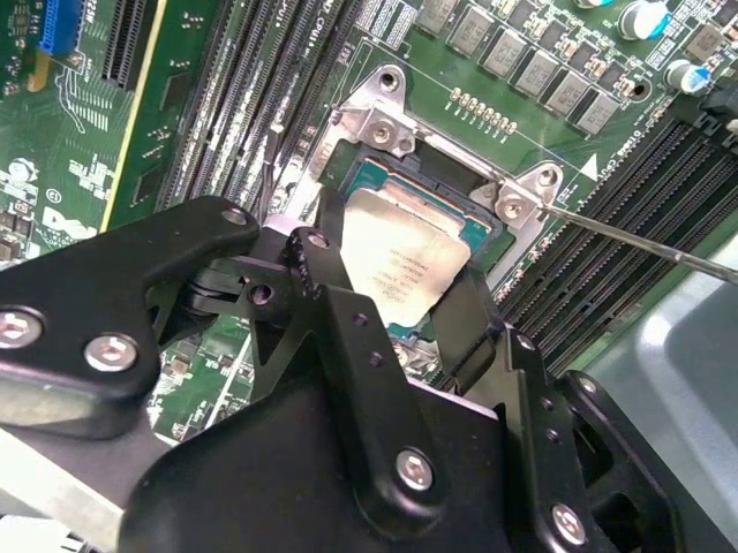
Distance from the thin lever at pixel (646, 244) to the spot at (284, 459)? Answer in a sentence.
It's about 13.5cm.

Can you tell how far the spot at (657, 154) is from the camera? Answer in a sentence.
The camera is 13.2cm from the spot at (657, 154).

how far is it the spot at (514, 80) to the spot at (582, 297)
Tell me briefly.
roughly 7.9cm

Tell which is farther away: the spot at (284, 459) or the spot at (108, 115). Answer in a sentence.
The spot at (108, 115) is deeper.

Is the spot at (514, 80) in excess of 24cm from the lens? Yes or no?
no

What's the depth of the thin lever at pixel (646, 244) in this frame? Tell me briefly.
Around 14.6cm.

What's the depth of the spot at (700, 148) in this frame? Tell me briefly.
About 13.0cm.

